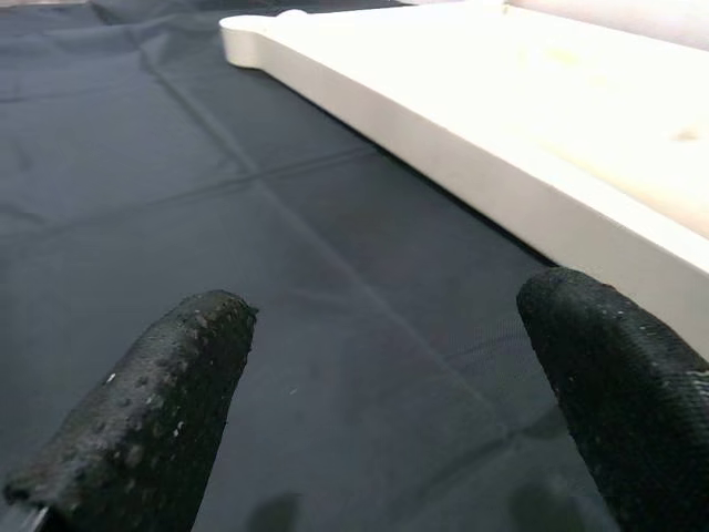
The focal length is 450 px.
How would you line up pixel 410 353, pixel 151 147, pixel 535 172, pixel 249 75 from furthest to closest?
1. pixel 249 75
2. pixel 151 147
3. pixel 535 172
4. pixel 410 353

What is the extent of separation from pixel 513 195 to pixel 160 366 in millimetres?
182

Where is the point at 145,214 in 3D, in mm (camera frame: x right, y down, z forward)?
(-101, -22, 211)

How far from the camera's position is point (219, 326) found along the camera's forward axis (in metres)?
0.082

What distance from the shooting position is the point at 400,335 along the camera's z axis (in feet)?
0.538

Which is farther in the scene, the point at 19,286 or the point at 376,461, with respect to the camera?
the point at 19,286

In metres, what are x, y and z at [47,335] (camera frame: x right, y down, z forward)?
(-0.108, 0.026, 0.153)

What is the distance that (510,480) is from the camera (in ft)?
0.408

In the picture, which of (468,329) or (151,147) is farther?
(151,147)

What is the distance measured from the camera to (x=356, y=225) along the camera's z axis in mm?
213

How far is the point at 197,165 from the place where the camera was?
0.249 meters

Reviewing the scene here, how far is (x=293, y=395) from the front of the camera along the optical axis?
0.142 m

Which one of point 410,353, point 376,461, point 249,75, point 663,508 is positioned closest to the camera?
point 663,508

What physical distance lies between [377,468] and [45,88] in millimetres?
354

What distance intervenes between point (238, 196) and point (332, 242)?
0.060 m

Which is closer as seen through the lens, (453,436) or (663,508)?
(663,508)

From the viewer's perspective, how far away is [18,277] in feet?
0.570

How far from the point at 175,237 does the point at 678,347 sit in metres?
0.186

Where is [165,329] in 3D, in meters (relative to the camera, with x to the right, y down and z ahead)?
(-0.032, 0.011, 0.073)

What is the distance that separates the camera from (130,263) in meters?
0.184

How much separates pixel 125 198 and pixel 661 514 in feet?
0.761

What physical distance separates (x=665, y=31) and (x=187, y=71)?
0.466 meters

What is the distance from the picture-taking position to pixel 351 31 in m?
0.376
